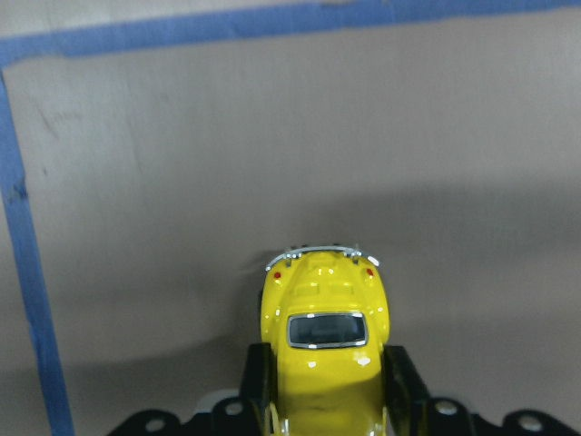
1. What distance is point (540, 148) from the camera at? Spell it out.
Sixteen centimetres
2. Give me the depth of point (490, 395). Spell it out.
Seventeen centimetres
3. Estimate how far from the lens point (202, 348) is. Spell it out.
Seventeen centimetres
